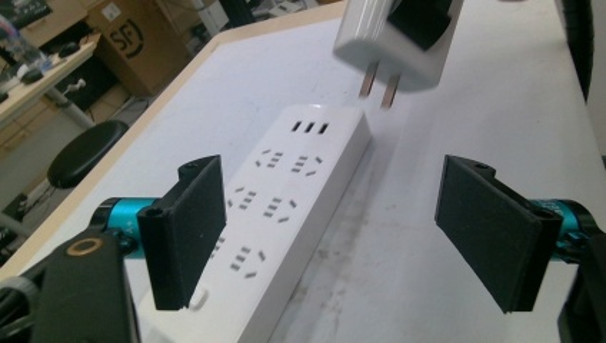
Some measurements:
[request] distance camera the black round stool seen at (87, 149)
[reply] 43.1 in.
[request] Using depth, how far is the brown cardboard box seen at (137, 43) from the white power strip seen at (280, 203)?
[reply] 106.2 in.
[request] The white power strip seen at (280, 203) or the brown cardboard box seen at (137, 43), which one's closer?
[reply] The white power strip.
